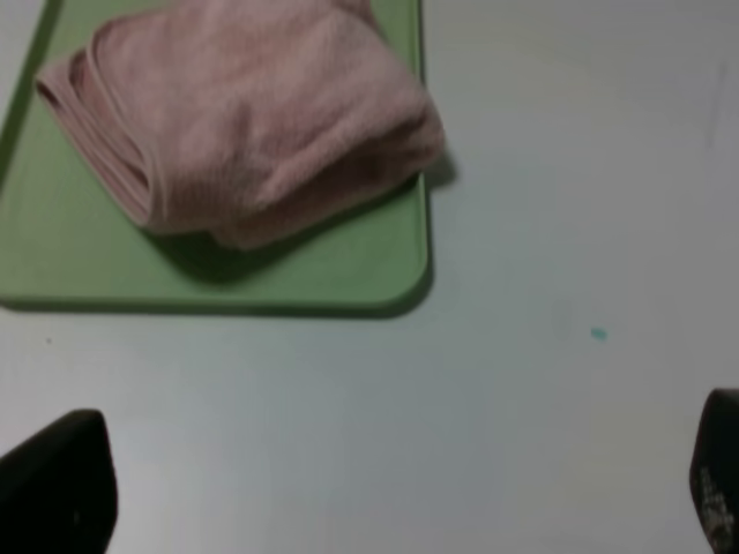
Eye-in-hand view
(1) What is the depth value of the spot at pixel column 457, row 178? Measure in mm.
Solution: The depth is 447 mm.
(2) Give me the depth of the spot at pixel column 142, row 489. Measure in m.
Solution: That's 0.101 m.
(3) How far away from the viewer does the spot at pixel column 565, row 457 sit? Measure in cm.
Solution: 36.1 cm, roughly.
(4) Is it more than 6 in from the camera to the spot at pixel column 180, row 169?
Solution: Yes.
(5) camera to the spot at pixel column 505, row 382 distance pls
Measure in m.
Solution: It's 0.380 m away.
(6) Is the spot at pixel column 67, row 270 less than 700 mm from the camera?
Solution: Yes.
